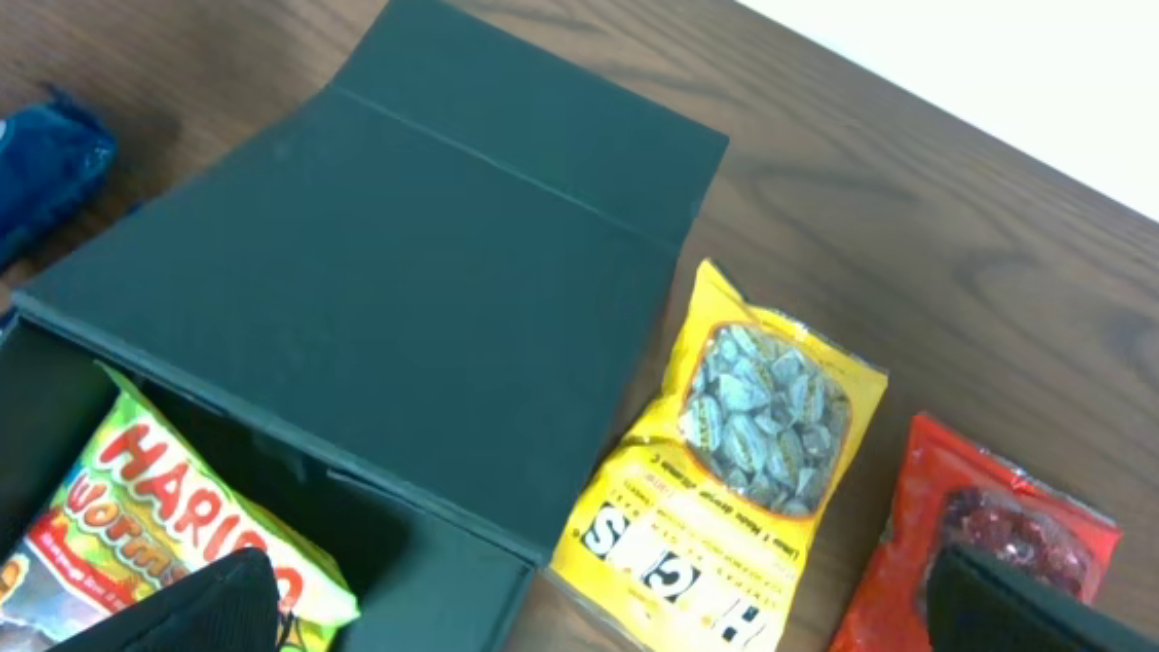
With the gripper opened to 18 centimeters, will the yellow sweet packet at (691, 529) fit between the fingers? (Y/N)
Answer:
Y
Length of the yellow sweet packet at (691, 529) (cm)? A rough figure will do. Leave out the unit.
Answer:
16
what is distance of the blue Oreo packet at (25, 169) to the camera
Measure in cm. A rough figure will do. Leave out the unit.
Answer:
28
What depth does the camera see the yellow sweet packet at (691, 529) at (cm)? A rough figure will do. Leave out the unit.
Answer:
28
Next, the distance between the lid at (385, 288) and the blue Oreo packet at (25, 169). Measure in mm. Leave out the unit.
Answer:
165
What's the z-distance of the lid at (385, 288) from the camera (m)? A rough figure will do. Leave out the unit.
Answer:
0.27
